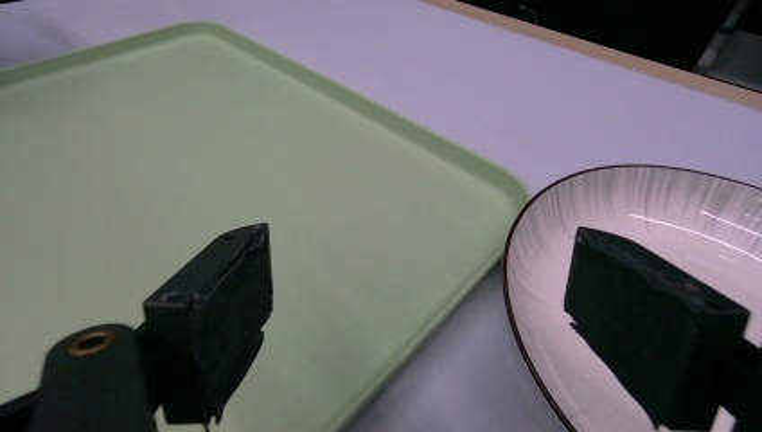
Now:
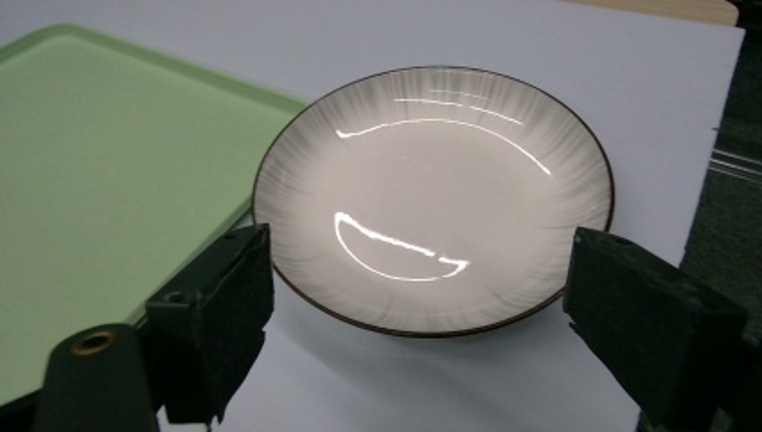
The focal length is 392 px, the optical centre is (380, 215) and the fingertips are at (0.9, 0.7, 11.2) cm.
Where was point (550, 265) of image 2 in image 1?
out of view
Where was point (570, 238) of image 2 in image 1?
out of view
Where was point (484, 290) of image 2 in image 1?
out of view
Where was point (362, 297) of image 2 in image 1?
out of view
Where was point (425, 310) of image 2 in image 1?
out of view
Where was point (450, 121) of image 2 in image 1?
[706, 238]
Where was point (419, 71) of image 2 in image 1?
[676, 172]
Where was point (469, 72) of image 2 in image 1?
[745, 187]
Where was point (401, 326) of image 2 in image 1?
out of view
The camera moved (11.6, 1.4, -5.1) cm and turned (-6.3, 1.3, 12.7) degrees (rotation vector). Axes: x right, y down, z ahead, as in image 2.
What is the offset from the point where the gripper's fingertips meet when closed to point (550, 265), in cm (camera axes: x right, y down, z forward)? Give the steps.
Same point in image 1: out of view, so can't triangulate
Depth by eye ≈ 19.0 cm
Right of the camera = (x - centre x) × depth / focal length = (550 - 380) × 19.0 / 392 = 8.2 cm
Down from the camera = (y - centre y) × depth / focal length = (265 - 215) × 19.0 / 392 = 2.4 cm
From the fingertips = (right, down, depth) - fingertips = (8.2, 2.4, 19.0) - (0.9, 0.7, 11.2) = (7.3, 1.7, 7.8) cm
Between the fingers? no
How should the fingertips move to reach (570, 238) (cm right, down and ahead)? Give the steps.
Same point in image 1: out of view, so can't triangulate
Depth by eye ≈ 19.6 cm
Right of the camera = (x - centre x) × depth / focal length = (570 - 380) × 19.6 / 392 = 9.5 cm
Down from the camera = (y - centre y) × depth / focal length = (238 - 215) × 19.6 / 392 = 1.2 cm
From the fingertips = (right, down, depth) - fingertips = (9.5, 1.2, 19.6) - (0.9, 0.7, 11.2) = (8.6, 0.5, 8.4) cm
Between the fingers? no
